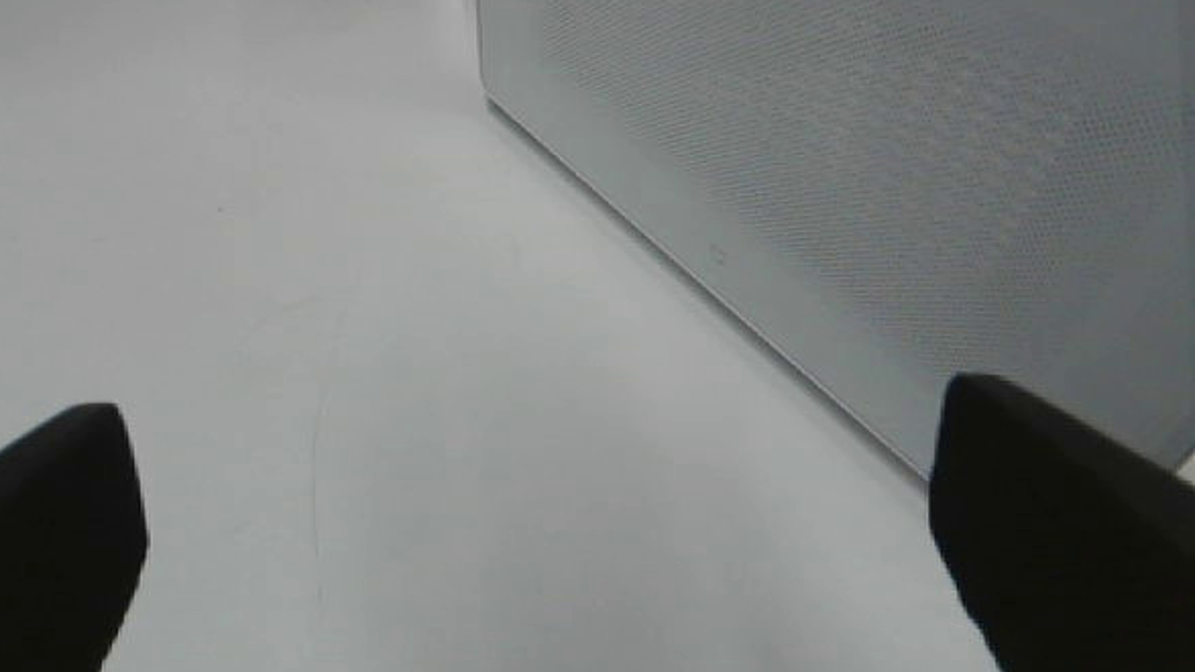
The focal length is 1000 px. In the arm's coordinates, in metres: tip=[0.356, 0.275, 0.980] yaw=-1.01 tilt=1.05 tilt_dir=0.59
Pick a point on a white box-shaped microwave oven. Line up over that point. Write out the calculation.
White box-shaped microwave oven: pixel (866, 58)
Going straight down, the gripper lands: below the image
Gap right in the image ≈ 0.098 m
Gap up in the image ≈ 0.194 m
Image right, in the arm's axes = (cos(yaw), sin(yaw)) = (cos(-1.01), sin(-1.01)) = (0.532, -0.847)
Image up, in the arm's axes = (-sin(yaw), cos(yaw)) = (0.847, 0.532)
Move = gap right * image right + gap up * image up = 0.098 * (0.532, -0.847) + 0.194 * (0.847, 0.532) = (0.216, 0.020) m
Target = tip + move = (0.356, 0.275) + (0.216, 0.020) = (0.572, 0.295) m
Length of the move = sqrt(0.216^2 + 0.020^2) = 0.217 m
Lined up before the move (within 0.02 m)? 0.217 >= 0.02, so no
